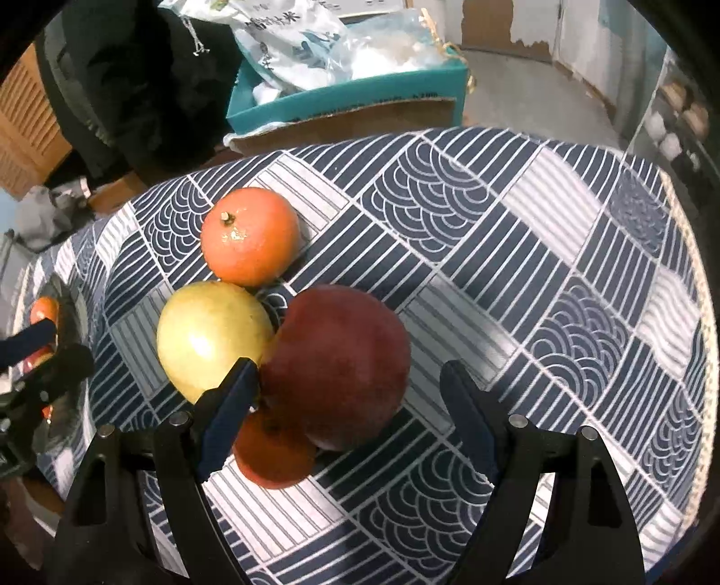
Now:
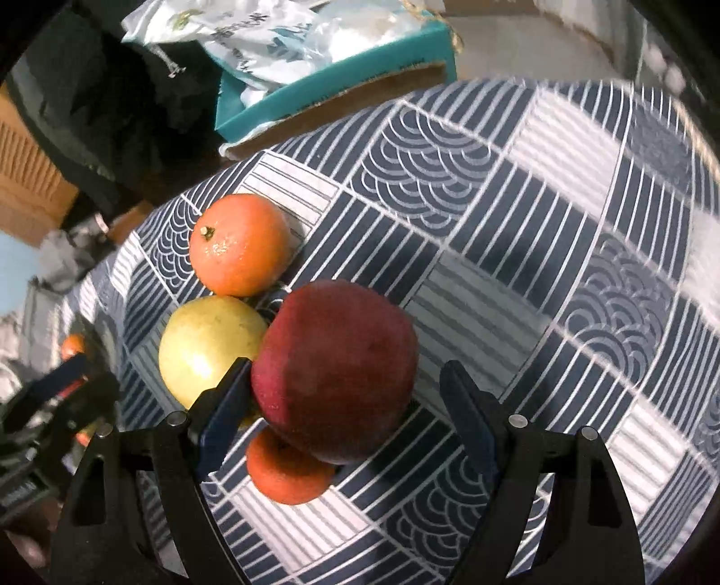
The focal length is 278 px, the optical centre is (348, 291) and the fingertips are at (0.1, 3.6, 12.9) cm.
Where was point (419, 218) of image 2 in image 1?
[418, 242]
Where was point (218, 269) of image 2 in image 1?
[233, 256]
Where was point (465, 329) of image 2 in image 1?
[446, 342]
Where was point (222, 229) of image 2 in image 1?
[243, 218]
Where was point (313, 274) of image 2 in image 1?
[313, 276]
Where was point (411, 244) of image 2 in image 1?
[408, 263]
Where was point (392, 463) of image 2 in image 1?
[370, 457]
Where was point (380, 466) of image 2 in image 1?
[358, 459]
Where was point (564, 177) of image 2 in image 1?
[547, 226]
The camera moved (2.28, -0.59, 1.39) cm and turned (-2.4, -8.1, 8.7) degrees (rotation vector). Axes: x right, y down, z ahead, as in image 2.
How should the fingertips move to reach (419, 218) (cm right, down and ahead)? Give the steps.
In image 1: (418, 242)
Lens distortion: small
Corrected for the turn = (418, 242) rotated by (2.4, 8.1, -8.7) degrees = (453, 214)
Disparity in x = 453 - 419 = 34 px
Pixels from centre = 453 - 348 = 105 px
Depth = (focal length × move right - pixels from centre × move ahead) / disparity = (278 × 2.28 - 105 × 1.39) / 34 = (633.84 - 145.95) / 34 = 487.89 / 34 = 14.3 cm
Right of the camera ≈ 3.9 cm
Down from the camera ≈ -3.9 cm
Offset = (right, down, depth) - fingertips = (3.9, -3.9, 14.3) - (0.1, 3.6, 12.9) = (3.8, -7.5, 1.4) cm
Would closing now pinch that exact spot? no
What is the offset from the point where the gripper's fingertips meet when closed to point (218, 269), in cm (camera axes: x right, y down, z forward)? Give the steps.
In image 1: (233, 256)
Lens distortion: small
Corrected for the turn = (233, 256) rotated by (2.4, 8.1, -8.7) degrees = (272, 260)
Disparity in x = 272 - 218 = 54 px
Pixels from centre = 272 - 348 = -76 px
Depth = (focal length × move right - pixels from centre × move ahead) / disparity = (278 × 2.28 - (-76) × 1.39) / 54 = (633.84 - (-105.64)) / 54 = 739.48 / 54 = 13.7 cm
Right of the camera ≈ -6.9 cm
Down from the camera ≈ -1.2 cm
Offset = (right, down, depth) - fingertips = (-6.9, -1.2, 13.7) - (0.1, 3.6, 12.9) = (-7.0, -4.8, 0.8) cm
Would closing now pinch that exact spot? no
